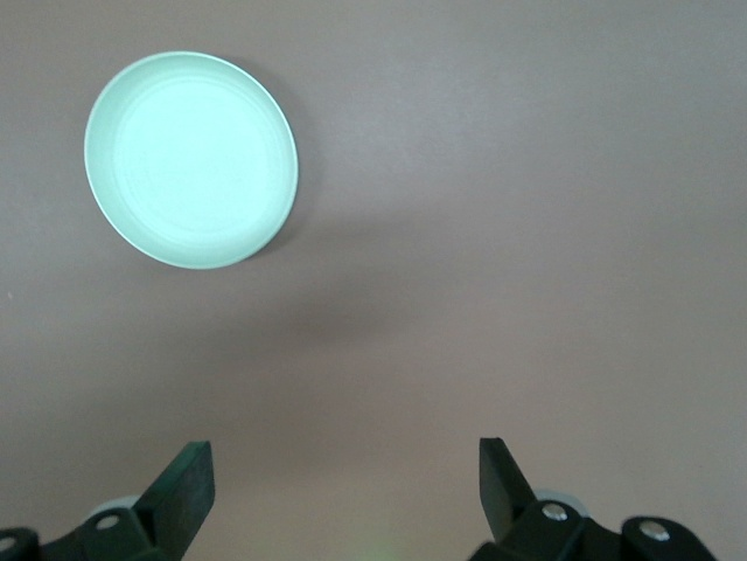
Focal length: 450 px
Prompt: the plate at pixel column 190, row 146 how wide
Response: ~22.5cm

